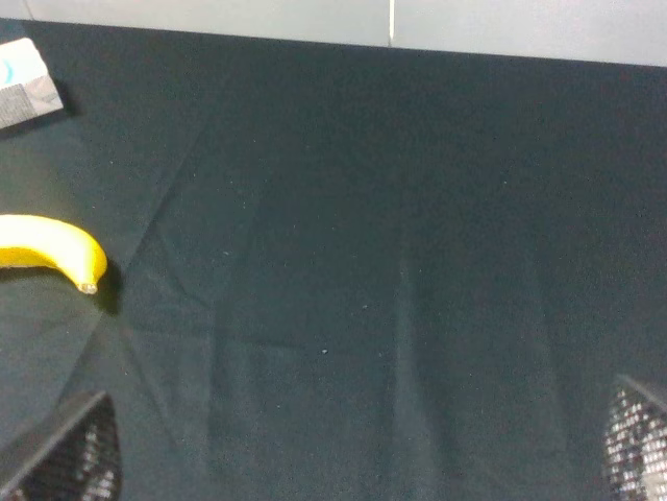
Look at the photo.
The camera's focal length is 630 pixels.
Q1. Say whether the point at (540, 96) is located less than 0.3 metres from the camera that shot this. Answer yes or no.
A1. No

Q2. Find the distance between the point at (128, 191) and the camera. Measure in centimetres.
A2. 53.5

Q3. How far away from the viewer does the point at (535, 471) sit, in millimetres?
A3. 369

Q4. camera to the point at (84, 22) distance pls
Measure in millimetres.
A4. 723

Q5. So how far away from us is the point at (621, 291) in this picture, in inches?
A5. 17.7

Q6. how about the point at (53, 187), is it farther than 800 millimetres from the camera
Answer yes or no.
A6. No

